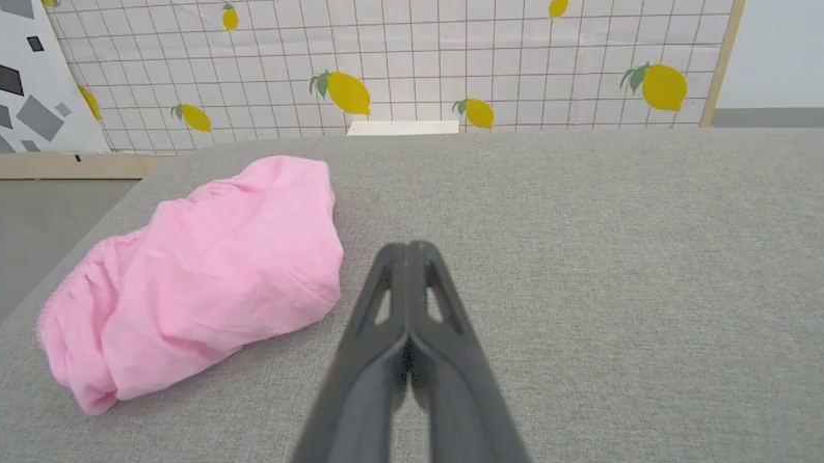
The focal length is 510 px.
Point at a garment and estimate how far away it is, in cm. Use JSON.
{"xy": [216, 280], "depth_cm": 24.8}
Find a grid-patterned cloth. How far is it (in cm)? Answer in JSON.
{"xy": [443, 34], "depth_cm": 90.8}
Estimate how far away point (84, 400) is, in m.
0.240
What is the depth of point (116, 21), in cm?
96.2
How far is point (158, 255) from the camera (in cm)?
25.0
